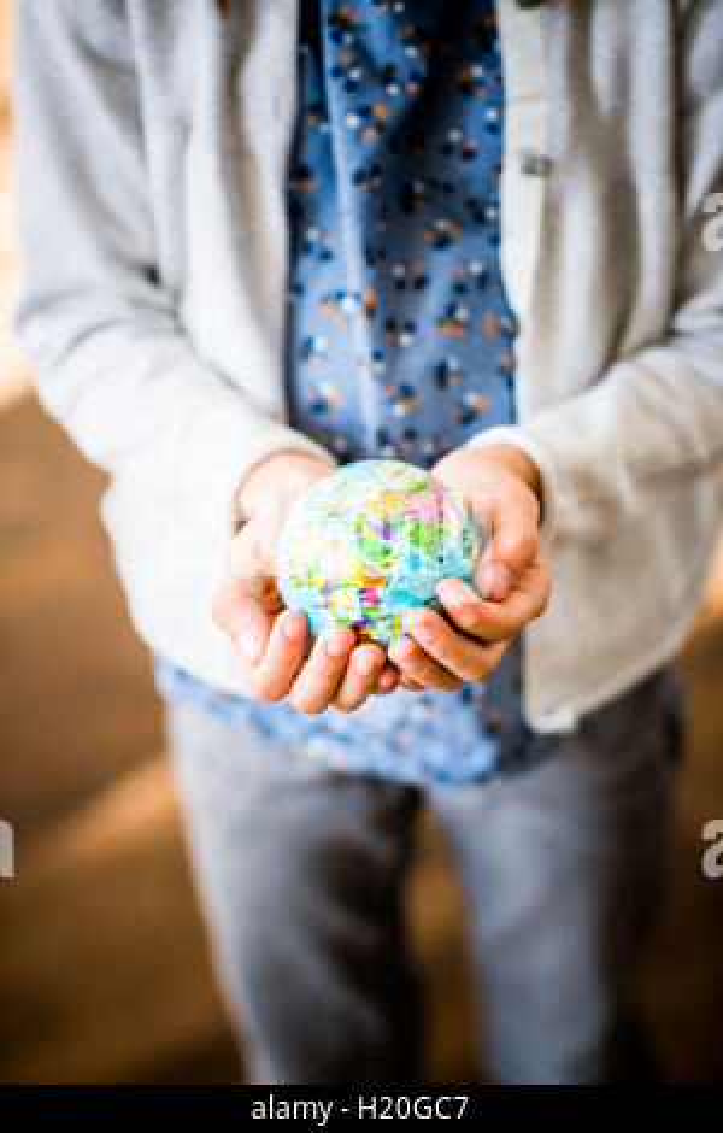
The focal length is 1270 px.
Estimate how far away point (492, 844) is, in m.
0.63
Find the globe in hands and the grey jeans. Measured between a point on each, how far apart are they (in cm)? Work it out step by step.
Globe in hands: at (374, 548), depth ≈ 44.1 cm
Grey jeans: at (512, 869), depth ≈ 63.2 cm
Gap across the image ≈ 17.2 cm
Depth gap = 63.2 - 44.1 = 19.1 cm
Straight-line distance = sqrt(gap across the image^2 + depth gap^2) = sqrt(17.2^2 + 19.1^2) = 25.7 cm
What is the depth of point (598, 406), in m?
0.50
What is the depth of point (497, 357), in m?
0.51
